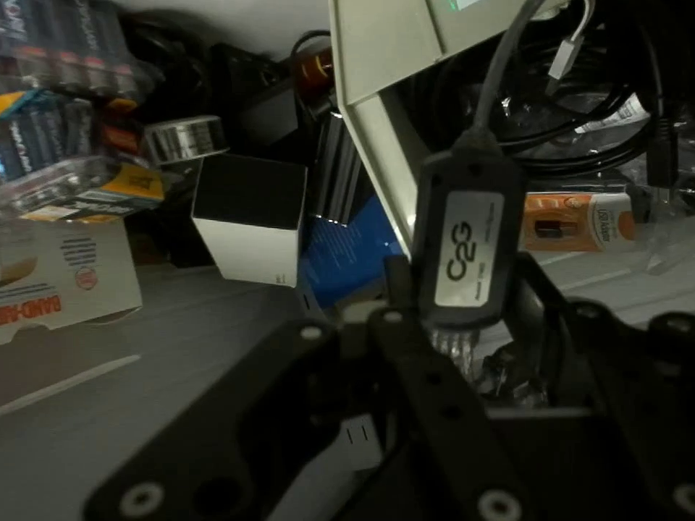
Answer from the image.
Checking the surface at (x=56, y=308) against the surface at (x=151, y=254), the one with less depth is the surface at (x=56, y=308).
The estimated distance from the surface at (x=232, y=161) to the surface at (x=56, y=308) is 126 millimetres.
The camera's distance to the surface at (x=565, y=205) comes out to 328 millimetres.
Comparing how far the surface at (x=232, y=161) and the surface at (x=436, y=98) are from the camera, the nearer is the surface at (x=436, y=98).
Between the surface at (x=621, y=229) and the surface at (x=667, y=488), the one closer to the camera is the surface at (x=667, y=488).
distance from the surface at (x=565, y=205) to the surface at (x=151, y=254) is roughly 290 millimetres
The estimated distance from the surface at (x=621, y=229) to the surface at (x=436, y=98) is 156 millimetres.
